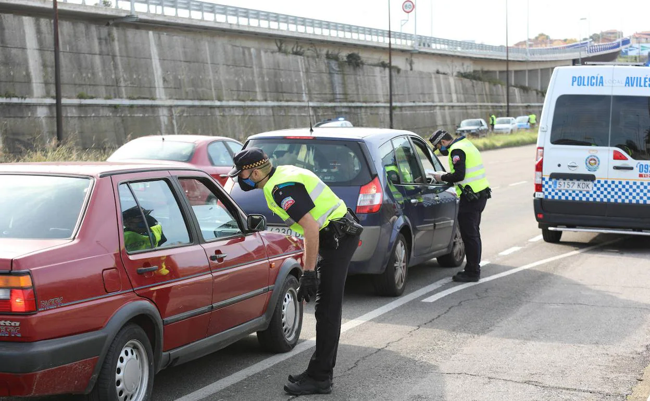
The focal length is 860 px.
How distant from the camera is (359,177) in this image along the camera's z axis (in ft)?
27.4

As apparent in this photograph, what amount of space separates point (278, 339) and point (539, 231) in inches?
352

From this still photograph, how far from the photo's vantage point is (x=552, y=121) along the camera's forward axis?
1231 cm

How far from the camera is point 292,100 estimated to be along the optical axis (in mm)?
49219

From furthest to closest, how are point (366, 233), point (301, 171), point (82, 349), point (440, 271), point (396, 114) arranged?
point (396, 114) > point (440, 271) > point (366, 233) > point (301, 171) > point (82, 349)

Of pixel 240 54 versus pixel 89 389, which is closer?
pixel 89 389

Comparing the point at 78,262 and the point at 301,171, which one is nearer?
the point at 78,262

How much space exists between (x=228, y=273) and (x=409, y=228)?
3603 mm

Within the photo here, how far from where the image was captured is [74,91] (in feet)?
108

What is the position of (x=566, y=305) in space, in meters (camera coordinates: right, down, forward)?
(2.36, 1.03, 8.39)

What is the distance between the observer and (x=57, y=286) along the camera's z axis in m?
4.21

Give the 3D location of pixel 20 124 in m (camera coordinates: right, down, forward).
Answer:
(-10.65, -2.65, 30.16)

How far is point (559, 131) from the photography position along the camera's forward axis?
40.3 ft

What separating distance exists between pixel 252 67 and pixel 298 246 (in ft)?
132

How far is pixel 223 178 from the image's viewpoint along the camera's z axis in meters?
13.3

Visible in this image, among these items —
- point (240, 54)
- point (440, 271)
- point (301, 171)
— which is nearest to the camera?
point (301, 171)

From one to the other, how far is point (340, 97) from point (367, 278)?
46930mm

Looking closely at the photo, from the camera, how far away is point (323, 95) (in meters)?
53.8

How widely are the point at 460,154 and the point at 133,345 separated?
5938mm

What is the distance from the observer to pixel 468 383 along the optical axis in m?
5.76

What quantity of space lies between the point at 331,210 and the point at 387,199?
2.98 metres

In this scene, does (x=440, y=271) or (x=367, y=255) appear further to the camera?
(x=440, y=271)

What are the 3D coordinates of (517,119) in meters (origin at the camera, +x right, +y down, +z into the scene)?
(15.46, -6.51, 69.25)
